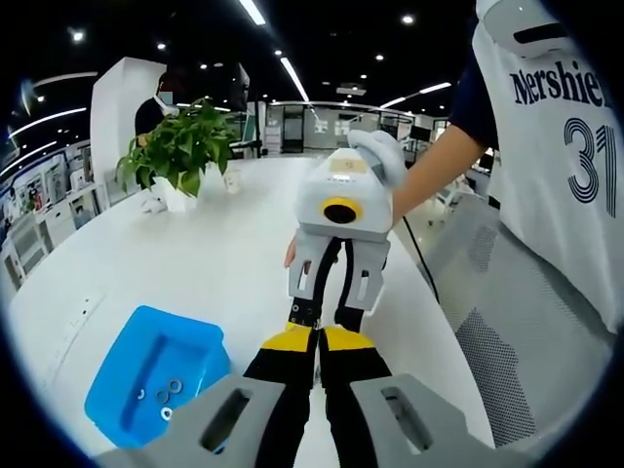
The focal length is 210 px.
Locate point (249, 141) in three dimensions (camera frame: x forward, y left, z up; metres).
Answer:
(1.583, 0.570, 0.799)

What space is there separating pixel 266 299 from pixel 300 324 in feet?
0.432

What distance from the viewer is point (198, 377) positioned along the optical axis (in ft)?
0.494

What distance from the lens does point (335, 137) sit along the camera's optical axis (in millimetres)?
5462

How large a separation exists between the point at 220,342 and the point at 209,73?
498.5cm

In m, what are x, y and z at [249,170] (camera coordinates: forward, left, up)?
(1.162, 0.401, 0.391)

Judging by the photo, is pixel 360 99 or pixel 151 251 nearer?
pixel 151 251

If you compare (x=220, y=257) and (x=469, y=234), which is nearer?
(x=469, y=234)

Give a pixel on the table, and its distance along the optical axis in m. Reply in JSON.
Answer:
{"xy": [196, 264], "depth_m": 0.329}

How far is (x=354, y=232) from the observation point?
16.3 centimetres

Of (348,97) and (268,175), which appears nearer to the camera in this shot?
(268,175)

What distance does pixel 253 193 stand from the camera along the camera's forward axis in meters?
0.709

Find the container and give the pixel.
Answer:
(147, 374)

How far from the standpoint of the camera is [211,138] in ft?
1.531

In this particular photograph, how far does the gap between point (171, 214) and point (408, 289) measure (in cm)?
67.0

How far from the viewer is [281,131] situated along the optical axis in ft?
17.970

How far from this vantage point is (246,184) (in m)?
0.830

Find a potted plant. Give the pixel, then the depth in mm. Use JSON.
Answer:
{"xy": [186, 146], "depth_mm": 391}

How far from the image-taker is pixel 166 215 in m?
0.524

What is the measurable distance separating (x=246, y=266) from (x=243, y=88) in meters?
1.751
